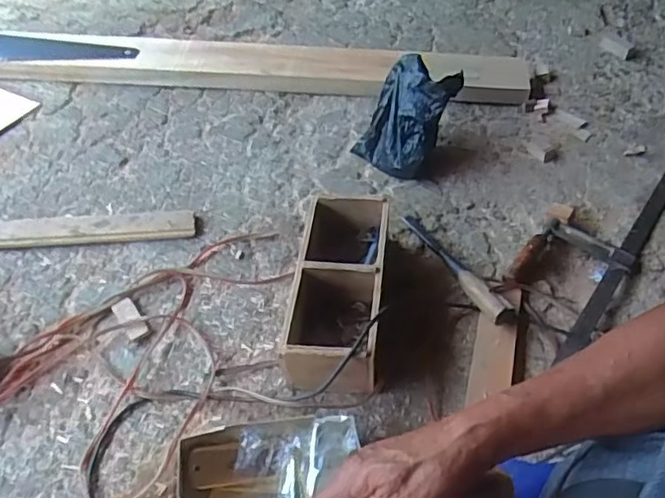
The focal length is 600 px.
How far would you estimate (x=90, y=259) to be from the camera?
1037mm

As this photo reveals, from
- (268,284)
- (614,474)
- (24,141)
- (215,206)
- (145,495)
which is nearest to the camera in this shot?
(614,474)

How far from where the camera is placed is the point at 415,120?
1.065 meters

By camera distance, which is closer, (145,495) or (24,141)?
(145,495)

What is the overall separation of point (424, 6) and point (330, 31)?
0.294 meters

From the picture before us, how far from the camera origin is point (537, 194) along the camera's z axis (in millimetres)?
1097

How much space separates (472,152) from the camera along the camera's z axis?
3.858ft

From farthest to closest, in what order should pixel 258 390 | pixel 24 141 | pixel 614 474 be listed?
pixel 24 141
pixel 258 390
pixel 614 474

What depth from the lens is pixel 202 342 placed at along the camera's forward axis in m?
0.919

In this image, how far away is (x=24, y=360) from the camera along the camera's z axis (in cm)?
91.5

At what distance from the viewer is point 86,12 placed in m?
1.513

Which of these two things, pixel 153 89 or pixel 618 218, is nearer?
pixel 618 218

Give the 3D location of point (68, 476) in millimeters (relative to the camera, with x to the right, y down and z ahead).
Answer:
(-332, 290, 811)

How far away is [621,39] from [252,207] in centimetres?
101.4

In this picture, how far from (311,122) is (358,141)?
0.146m

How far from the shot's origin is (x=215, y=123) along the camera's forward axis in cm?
124.8

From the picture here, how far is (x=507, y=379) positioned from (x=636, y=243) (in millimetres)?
362

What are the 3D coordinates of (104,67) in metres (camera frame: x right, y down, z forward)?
(-0.472, -0.384, 1.316)

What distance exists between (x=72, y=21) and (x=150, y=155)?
0.540m

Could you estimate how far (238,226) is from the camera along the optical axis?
106.1cm

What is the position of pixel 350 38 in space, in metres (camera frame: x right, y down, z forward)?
(0.045, -0.495, 1.403)

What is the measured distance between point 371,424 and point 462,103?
749 millimetres

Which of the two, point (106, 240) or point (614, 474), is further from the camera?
point (106, 240)
